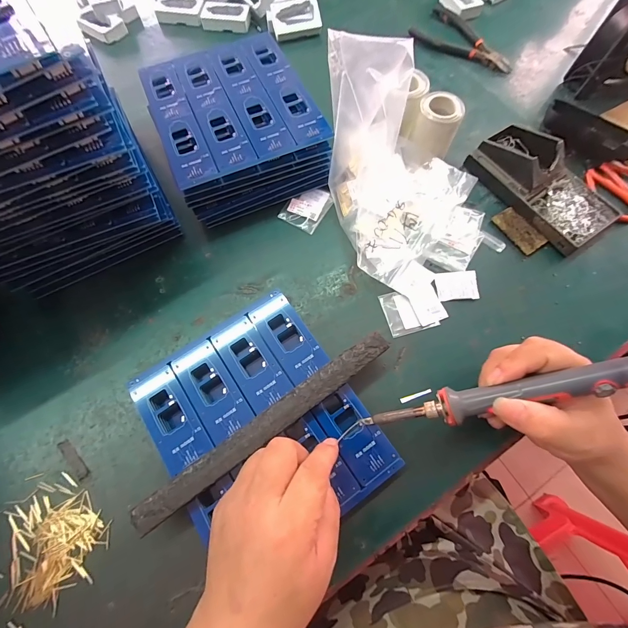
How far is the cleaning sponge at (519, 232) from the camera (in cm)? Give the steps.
Endpoints: (500, 212), (538, 250)
True size ≈ 6.0 cm
Apparent size = sqrt((538 - 500)^2 + (250 - 212)^2) = 54 px
Focal length ≈ 310 px
Distance from the camera = focal length * true size / apparent size = 310 * 6.0 / 54 = 34.4 cm
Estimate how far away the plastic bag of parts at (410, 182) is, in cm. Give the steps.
Endpoints: (328, 30), (431, 279)
True size ≈ 26.0 cm
Apparent size = sqrt((431 - 328)^2 + (279 - 30)^2) = 269 px
Distance from the camera = focal length * true size / apparent size = 310 * 26.0 / 269 = 30.0 cm
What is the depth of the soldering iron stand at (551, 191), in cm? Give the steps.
Endpoints: (492, 136), (602, 233)
True size ≈ 16.5 cm
Apparent size = sqrt((602 - 492)^2 + (233 - 136)^2) = 147 px
Distance from the camera = focal length * true size / apparent size = 310 * 16.5 / 147 = 34.8 cm
